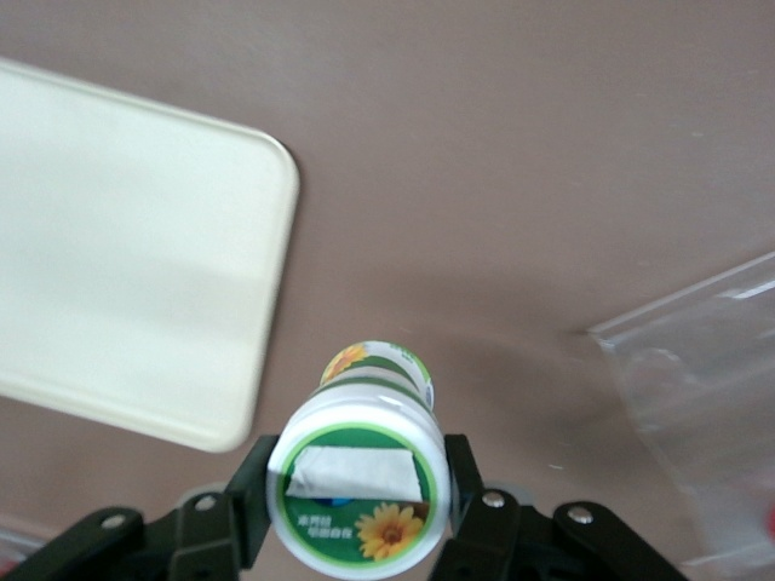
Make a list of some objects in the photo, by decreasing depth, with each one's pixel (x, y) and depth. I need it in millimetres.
white plastic tray: [143, 242], 370 mm
clear plastic container: [695, 366], 364 mm

